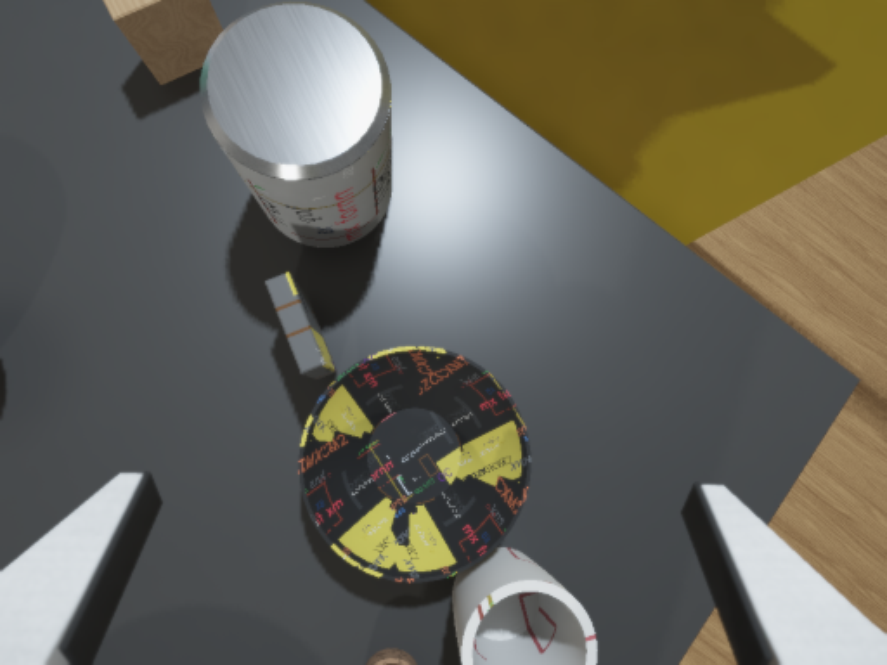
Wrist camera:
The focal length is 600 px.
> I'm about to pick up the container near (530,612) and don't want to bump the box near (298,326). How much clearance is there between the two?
about 12.0 cm
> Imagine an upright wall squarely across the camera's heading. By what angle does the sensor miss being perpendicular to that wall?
about 8°
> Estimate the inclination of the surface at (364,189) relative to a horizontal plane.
about 90°
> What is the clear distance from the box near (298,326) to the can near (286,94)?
about 2.6 cm
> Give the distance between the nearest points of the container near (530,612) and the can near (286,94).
about 17.8 cm
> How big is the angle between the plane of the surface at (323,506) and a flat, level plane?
about 57°
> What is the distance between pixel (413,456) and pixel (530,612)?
about 10.3 cm
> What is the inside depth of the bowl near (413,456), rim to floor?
about 3.8 cm
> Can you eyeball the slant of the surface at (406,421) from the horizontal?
about 0°
